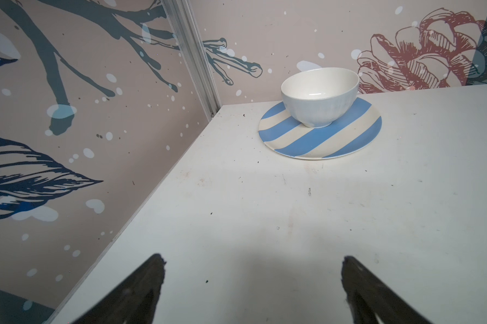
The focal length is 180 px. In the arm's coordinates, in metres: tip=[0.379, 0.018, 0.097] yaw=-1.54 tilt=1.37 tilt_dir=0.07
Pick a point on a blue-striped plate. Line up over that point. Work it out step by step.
Blue-striped plate: pixel (300, 141)
Where the gripper would land: (275, 314)
Gap right in the image ≈ 0.059 m
Gap up in the image ≈ 0.206 m
Image right, in the arm's axes = (cos(yaw), sin(yaw)) = (cos(-1.54), sin(-1.54)) = (0.031, -1.000)
Image up, in the arm's axes = (-sin(yaw), cos(yaw)) = (1.000, 0.031)
Move = gap right × image right + gap up × image up = 0.059 × (0.031, -1.000) + 0.206 × (1.000, 0.031) = (0.208, -0.053) m
Goal = tip + move = (0.379, 0.018) + (0.208, -0.053) = (0.587, -0.035) m
Distance to move = √(0.208² + (-0.053)²) = 0.215 m
Lined up before the move (within 0.02 m)? 0.215 ≥ 0.02, so no
